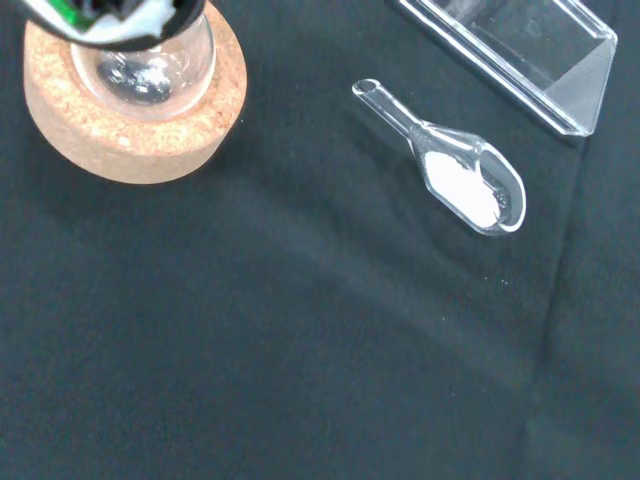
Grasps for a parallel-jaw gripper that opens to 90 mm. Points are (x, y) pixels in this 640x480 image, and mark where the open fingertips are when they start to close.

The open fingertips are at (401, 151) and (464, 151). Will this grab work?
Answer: No

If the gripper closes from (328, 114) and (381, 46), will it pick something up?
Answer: No

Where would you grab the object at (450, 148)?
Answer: [[414, 194], [456, 117]]

